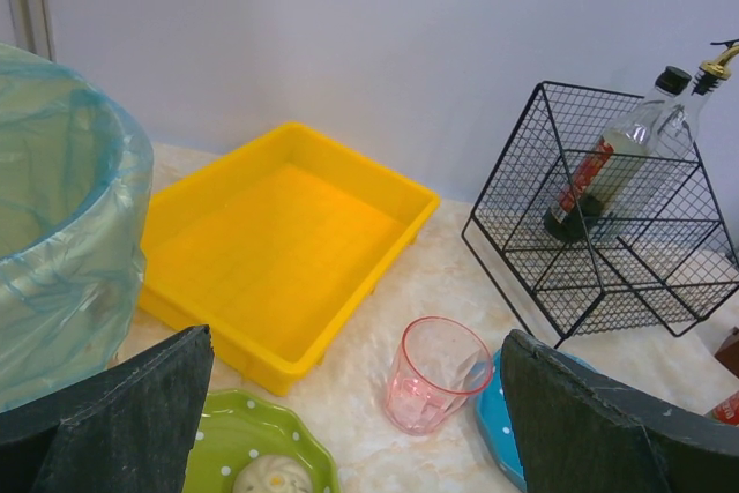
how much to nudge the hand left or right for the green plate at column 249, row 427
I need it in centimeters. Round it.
9 cm to the left
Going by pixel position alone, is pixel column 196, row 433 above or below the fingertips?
below
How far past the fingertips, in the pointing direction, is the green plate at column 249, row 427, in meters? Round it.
approx. 0.09 m
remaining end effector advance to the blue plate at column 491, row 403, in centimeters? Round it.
approx. 15 cm
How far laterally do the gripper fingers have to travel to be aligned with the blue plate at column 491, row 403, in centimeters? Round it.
14 cm to the right
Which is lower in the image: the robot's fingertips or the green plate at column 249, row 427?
the green plate at column 249, row 427
